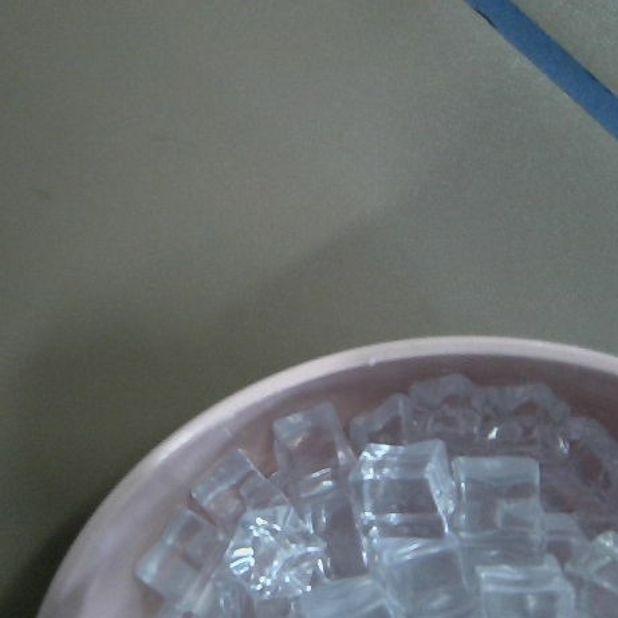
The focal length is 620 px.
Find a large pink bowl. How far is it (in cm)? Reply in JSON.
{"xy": [94, 602], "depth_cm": 16.4}
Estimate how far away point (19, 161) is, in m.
0.230
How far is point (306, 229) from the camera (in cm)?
22.3
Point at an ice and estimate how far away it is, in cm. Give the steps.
Location: (401, 485)
Opposite edges: (352, 495), (454, 487)
Apparent size = √((454 - 352)² + (495 - 487)²) = 102 px
Actual size ≈ 2.8 cm
Distance = focal length · actual size / apparent size = 620 · 2.8 / 102 = 17.0 cm
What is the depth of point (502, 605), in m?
0.167
